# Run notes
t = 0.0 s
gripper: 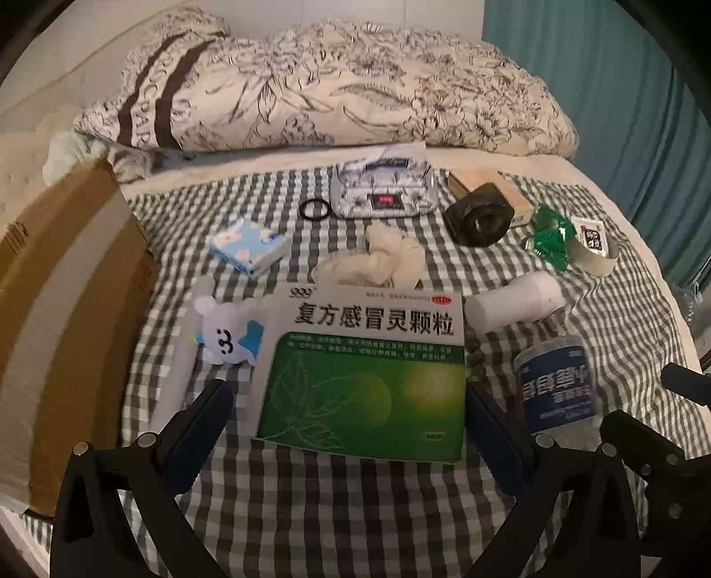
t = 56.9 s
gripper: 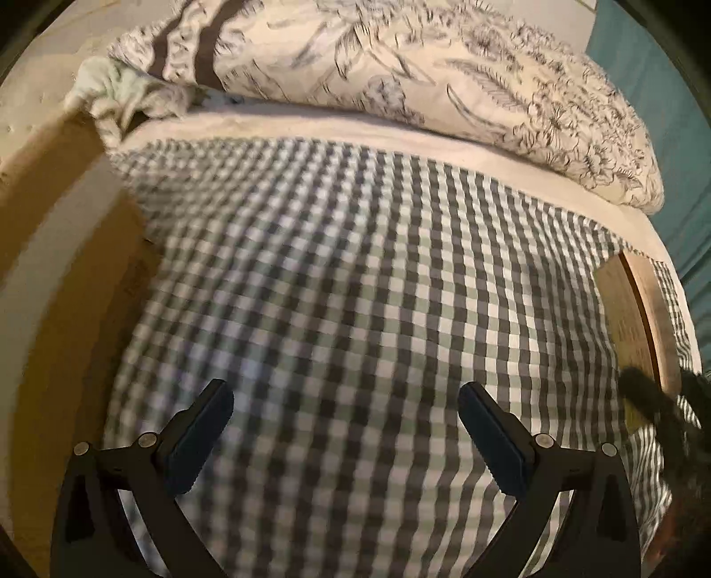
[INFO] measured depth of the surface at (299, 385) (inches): 5.8
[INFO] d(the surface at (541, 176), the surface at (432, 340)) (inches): 13.3
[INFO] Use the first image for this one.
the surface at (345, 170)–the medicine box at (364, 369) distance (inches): 9.5
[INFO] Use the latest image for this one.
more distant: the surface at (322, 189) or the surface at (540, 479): surface at (322, 189)
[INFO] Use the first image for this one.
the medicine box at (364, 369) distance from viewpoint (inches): 4.2
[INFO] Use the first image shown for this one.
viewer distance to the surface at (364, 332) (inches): 4.4
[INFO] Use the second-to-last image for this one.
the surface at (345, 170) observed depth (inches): 10.8
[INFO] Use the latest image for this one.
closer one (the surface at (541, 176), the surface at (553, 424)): surface at (553, 424)
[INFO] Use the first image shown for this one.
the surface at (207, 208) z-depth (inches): 12.7
